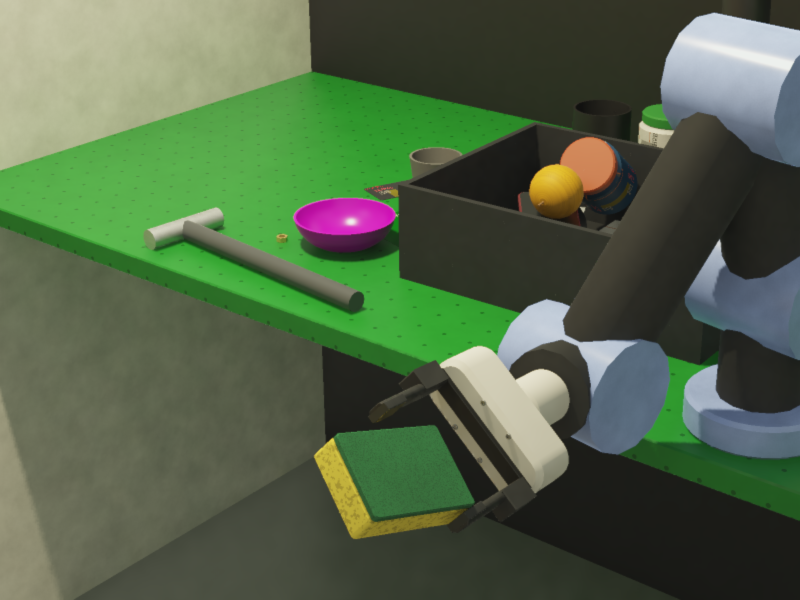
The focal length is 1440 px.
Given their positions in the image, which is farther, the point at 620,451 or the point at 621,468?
the point at 621,468

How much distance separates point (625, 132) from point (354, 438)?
3.590ft

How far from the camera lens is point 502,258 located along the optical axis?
164.4cm

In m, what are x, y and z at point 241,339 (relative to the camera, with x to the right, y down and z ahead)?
(-0.291, 0.072, 2.645)

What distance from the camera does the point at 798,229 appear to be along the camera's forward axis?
4.190 feet

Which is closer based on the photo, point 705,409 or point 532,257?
point 705,409

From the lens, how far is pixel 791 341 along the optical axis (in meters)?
1.293

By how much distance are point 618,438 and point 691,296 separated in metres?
0.164

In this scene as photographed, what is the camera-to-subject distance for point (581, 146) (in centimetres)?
174.6

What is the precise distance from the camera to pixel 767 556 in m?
2.312

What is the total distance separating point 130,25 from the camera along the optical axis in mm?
2253

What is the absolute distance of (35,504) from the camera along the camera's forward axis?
7.727 ft

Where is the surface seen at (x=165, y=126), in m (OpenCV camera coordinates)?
(-0.377, -0.279, 2.317)

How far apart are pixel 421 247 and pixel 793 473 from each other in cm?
55.7

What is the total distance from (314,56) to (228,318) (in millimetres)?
496

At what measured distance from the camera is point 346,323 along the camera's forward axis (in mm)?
1636

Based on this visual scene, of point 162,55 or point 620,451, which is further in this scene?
point 162,55

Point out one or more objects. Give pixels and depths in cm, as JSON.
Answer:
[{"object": "jar", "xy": [601, 175], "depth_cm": 172.9}, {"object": "bowl", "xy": [344, 222], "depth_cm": 188.9}]
